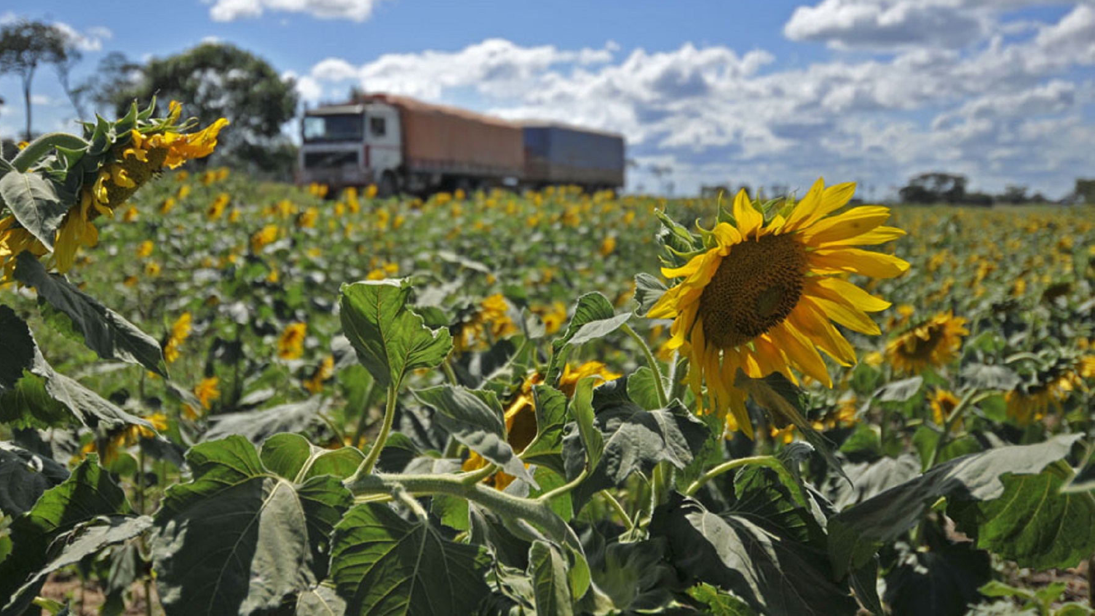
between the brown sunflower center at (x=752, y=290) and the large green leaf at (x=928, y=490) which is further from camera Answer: That's the brown sunflower center.
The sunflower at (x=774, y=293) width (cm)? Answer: About 23.4 cm.
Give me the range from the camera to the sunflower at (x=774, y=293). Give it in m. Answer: It's about 1.259 m away.
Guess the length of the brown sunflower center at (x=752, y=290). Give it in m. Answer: 0.121 m, roughly.
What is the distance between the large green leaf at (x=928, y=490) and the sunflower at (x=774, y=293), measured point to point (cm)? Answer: That's roughly 24.0 cm.
